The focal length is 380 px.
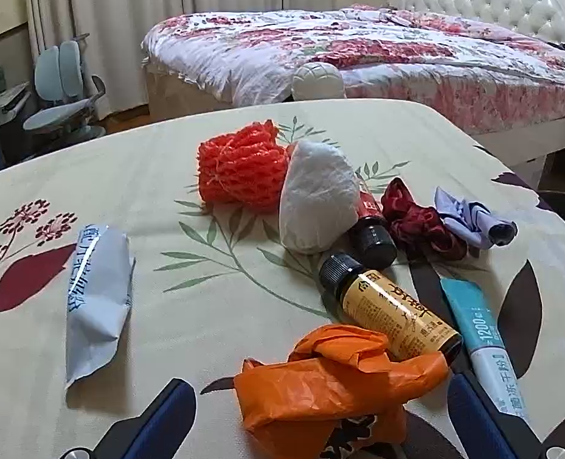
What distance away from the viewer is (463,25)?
152.2 centimetres

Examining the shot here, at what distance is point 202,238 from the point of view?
0.223 metres

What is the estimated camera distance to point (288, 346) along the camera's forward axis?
0.509 feet

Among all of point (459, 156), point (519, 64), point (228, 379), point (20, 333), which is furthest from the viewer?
point (519, 64)

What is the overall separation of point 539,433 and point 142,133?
17.62 inches

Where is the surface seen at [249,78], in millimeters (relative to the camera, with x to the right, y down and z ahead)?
(-71, -303, 706)

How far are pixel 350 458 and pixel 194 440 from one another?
2.30 inches

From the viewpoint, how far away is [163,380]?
144mm

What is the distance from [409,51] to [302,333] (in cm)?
87.5

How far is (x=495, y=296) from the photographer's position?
17.1 centimetres

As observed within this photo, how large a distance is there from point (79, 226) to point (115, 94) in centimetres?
275.9

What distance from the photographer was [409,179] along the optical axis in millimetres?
271

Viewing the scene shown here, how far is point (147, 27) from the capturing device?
2.370 m

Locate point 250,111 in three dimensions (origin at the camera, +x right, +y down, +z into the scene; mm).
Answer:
(-38, -138, 421)

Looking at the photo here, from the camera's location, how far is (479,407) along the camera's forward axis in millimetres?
81

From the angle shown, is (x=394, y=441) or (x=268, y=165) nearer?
(x=394, y=441)

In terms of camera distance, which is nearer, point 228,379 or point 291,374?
point 291,374

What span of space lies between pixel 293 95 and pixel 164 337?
0.562 m

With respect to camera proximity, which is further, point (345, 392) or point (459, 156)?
point (459, 156)

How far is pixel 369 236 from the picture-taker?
187 millimetres

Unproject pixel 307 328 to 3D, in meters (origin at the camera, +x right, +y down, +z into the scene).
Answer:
(0.011, 0.044, 0.163)

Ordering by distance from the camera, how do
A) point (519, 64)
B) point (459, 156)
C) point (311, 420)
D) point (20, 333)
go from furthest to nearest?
point (519, 64), point (459, 156), point (20, 333), point (311, 420)

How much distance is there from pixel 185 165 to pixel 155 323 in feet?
0.580
